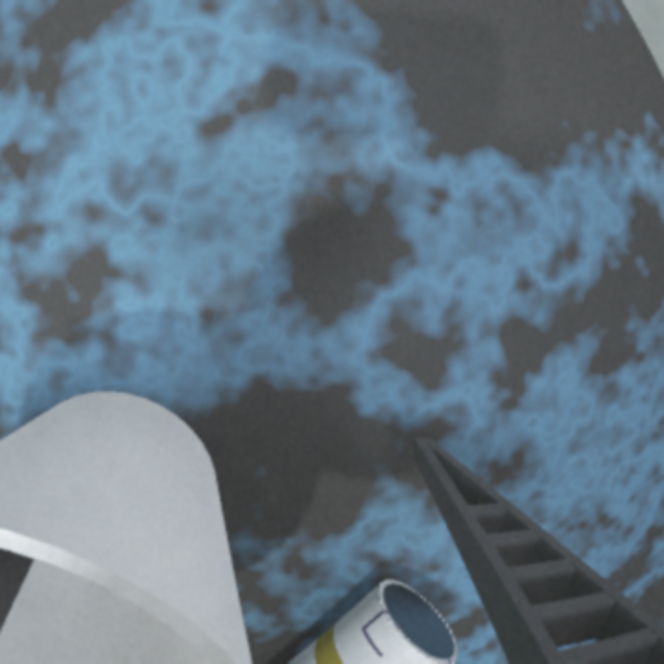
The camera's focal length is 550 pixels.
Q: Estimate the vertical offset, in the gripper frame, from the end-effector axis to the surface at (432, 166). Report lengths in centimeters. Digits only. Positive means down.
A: -6.0
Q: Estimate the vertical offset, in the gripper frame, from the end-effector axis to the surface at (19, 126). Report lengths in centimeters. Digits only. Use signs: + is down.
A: -7.1
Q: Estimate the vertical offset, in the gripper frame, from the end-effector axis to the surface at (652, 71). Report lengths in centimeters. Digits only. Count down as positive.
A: -9.4
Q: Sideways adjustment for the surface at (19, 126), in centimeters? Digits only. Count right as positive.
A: -5.7
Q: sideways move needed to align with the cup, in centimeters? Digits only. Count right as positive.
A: -2.2
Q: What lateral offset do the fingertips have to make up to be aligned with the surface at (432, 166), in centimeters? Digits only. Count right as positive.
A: 4.4
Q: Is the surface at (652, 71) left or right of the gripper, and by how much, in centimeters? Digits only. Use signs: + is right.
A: 11.3
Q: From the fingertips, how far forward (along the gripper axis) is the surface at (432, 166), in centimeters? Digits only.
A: 2.6
